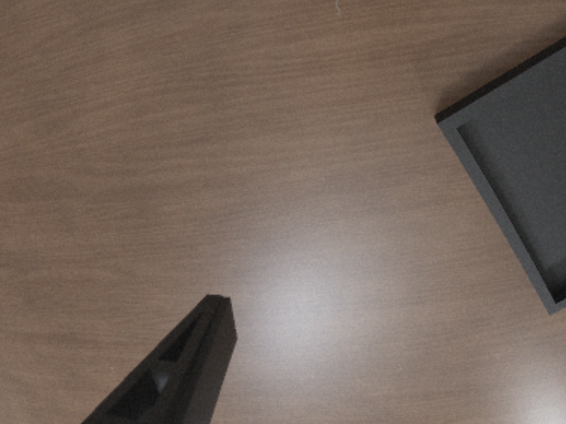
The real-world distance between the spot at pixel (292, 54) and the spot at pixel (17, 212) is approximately 201 millimetres.
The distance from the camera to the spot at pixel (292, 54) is 190 millimetres.
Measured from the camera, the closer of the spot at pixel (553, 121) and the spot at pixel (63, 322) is the spot at pixel (553, 121).
